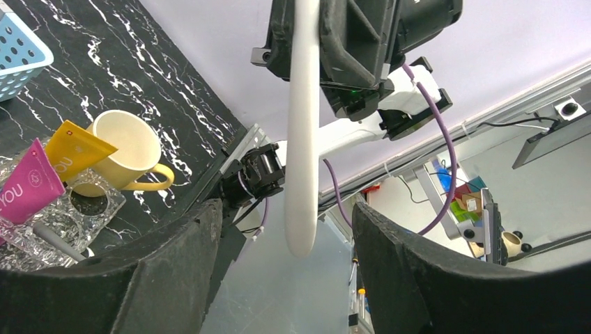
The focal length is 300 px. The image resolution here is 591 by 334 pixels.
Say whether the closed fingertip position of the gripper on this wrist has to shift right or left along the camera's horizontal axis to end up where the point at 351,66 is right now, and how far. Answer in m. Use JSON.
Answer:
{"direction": "right", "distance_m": 0.029}

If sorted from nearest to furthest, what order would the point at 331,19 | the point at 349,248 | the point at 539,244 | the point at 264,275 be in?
1. the point at 331,19
2. the point at 264,275
3. the point at 349,248
4. the point at 539,244

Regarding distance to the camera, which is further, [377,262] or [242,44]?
[242,44]

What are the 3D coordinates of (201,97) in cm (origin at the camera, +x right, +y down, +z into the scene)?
(-20.8, -16.9, 70.2)

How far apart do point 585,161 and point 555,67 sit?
2539 mm

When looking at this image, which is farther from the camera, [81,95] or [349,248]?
[349,248]

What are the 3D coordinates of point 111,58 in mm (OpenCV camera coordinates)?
(-319, -200, 531)

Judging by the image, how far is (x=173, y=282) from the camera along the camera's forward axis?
3.38 inches

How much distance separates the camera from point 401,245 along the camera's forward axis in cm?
8.7

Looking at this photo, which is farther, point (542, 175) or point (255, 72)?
point (542, 175)

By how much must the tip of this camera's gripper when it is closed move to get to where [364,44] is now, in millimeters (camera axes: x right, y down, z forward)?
(41, -83, 7)

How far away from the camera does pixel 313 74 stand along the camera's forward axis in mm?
102

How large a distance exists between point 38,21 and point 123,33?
0.499ft

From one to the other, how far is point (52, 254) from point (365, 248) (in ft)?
0.92

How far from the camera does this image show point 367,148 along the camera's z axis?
2.679 feet

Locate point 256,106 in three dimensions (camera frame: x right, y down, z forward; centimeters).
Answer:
(-9.0, -17.3, 81.6)

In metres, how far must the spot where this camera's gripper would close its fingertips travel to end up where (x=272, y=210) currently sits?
0.58

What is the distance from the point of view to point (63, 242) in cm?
26.7

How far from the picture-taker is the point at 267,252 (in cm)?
63.5

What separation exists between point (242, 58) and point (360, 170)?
43.6cm

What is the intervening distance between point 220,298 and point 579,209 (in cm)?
285.1

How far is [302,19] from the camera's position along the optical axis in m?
0.10

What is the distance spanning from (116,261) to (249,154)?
47.7 cm

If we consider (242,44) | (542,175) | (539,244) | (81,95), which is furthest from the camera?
(542,175)

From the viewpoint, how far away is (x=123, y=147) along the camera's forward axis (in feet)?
1.19

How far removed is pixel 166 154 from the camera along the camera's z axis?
53.2 cm

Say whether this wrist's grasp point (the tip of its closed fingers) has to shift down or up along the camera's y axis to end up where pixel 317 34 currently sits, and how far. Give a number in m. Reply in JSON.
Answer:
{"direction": "up", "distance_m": 0.062}
